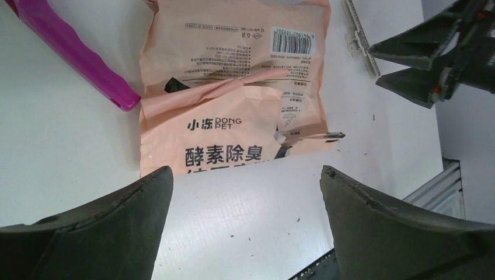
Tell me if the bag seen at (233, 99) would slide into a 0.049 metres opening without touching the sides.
nope
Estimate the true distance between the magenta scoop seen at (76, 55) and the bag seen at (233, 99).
16.1 centimetres
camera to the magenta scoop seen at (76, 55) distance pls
22.7 centimetres
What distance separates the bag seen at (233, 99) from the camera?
30.1 centimetres
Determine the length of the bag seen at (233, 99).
16.8 centimetres
